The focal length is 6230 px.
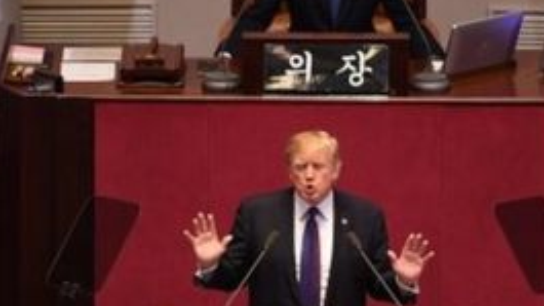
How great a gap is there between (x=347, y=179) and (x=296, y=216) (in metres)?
0.88

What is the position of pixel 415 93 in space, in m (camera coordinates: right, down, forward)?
(0.40, -0.17, 17.47)

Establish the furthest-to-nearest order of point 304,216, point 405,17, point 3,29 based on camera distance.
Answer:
point 3,29
point 405,17
point 304,216

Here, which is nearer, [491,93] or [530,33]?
[491,93]

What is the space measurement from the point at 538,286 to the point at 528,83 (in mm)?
1013

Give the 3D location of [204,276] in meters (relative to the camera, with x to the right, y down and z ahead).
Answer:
(-0.18, 0.32, 16.37)

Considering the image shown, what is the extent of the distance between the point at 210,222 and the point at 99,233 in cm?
82

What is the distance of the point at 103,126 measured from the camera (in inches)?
681

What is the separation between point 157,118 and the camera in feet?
56.7

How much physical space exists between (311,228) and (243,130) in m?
0.86

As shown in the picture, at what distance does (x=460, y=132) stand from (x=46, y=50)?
165cm

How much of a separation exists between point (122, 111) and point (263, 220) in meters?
0.97

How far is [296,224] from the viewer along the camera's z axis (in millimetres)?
16452

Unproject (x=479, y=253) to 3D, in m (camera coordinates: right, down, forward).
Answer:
(0.58, 0.28, 17.39)

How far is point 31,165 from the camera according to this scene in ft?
57.0

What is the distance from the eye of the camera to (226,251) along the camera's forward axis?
16.5 metres

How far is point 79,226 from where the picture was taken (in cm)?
1513

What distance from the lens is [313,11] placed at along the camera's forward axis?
66.7ft

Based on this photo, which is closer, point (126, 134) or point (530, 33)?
point (126, 134)

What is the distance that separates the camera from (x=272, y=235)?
52.1ft

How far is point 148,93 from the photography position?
1746 centimetres

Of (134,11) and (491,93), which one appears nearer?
(491,93)

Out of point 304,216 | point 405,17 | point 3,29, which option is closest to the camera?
point 304,216
